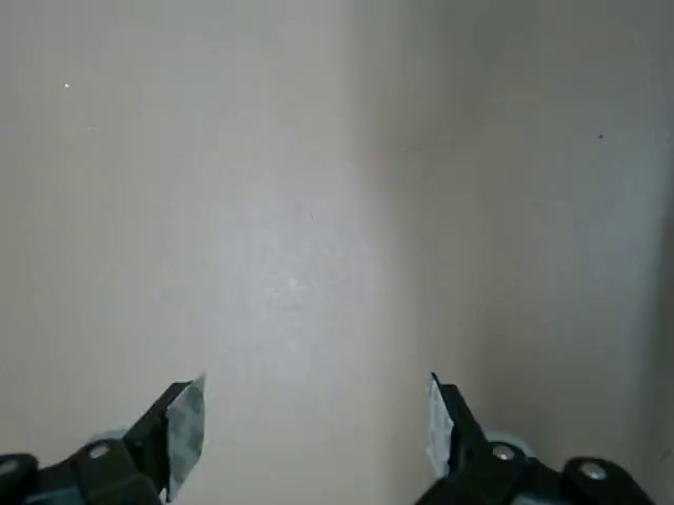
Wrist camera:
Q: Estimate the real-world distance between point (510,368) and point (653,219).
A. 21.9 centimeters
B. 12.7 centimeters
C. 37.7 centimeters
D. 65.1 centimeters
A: A.
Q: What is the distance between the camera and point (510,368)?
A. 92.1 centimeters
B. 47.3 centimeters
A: B.
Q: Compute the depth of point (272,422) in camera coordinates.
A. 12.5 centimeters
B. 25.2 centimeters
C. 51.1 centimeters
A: C.
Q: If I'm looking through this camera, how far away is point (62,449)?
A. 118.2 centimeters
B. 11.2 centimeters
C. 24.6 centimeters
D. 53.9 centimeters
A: D.
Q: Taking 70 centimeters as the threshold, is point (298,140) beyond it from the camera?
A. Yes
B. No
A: B.
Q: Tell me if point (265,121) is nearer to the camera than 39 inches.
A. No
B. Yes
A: B.
